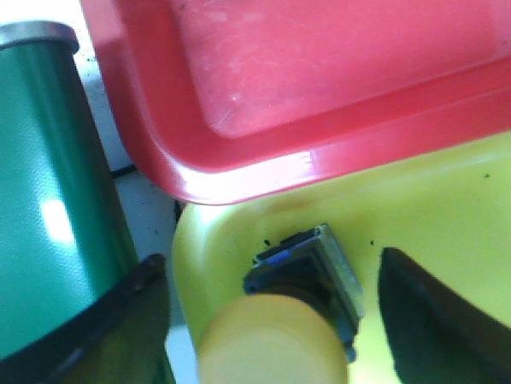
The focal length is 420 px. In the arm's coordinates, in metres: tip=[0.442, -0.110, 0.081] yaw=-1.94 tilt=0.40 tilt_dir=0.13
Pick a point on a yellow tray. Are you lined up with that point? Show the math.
Yellow tray: pixel (462, 208)
Going straight down, the gripper lands at: (281, 284)
Offset right in the picture ≈ 0.060 m
Offset up in the picture ≈ 0.015 m
Picture right, in the arm's axes = (cos(yaw), sin(yaw)) = (cos(-1.94), sin(-1.94)) = (-0.361, -0.933)
Picture up, in the arm's axes = (-sin(yaw), cos(yaw)) = (0.933, -0.361)
Move = offset right × picture right + offset up × picture up = 0.060 × (-0.361, -0.933) + 0.015 × (0.933, -0.361) = (-0.008, -0.061) m
Target = tip + move = (0.442, -0.110) + (-0.008, -0.061) = (0.434, -0.171) m
Length of the move = √((-0.008)² + (-0.061)²) = 0.062 m
Lined up (within 0.02 m)? 0.062 ≥ 0.02, so no
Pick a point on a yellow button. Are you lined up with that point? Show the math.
Yellow button: pixel (268, 339)
Going straight down, the gripper lands at: (281, 284)
Offset right in the picture ≈ 0.000 m
Offset up in the picture ≈ -0.008 m
Picture right, in the arm's axes = (cos(yaw), sin(yaw)) = (cos(-1.94), sin(-1.94)) = (-0.361, -0.933)
Picture up, in the arm's axes = (-sin(yaw), cos(yaw)) = (0.933, -0.361)
Move = offset right × picture right + offset up × picture up = 0.000 × (-0.361, -0.933) + (-0.008) × (0.933, -0.361) = (-0.007, 0.003) m
Target = tip + move = (0.442, -0.110) + (-0.007, 0.003) = (0.435, -0.107) m
Length of the move = √((-0.007)² + 0.003²) = 0.008 m
Lined up (within 0.02 m)? 0.008 < 0.02, so yes
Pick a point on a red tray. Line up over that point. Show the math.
Red tray: pixel (316, 76)
Going straight down, the gripper lands at: (281, 284)
Offset right in the picture ≈ 0.005 m
Offset up in the picture ≈ 0.068 m
Picture right, in the arm's axes = (cos(yaw), sin(yaw)) = (cos(-1.94), sin(-1.94)) = (-0.361, -0.933)
Picture up, in the arm's axes = (-sin(yaw), cos(yaw)) = (0.933, -0.361)
Move = offset right × picture right + offset up × picture up = 0.005 × (-0.361, -0.933) + 0.068 × (0.933, -0.361) = (0.062, -0.029) m
Target = tip + move = (0.442, -0.110) + (0.062, -0.029) = (0.504, -0.139) m
Length of the move = √(0.062² + (-0.029)²) = 0.068 m
Lined up before the move (within 0.02 m)? 0.068 ≥ 0.02, so no
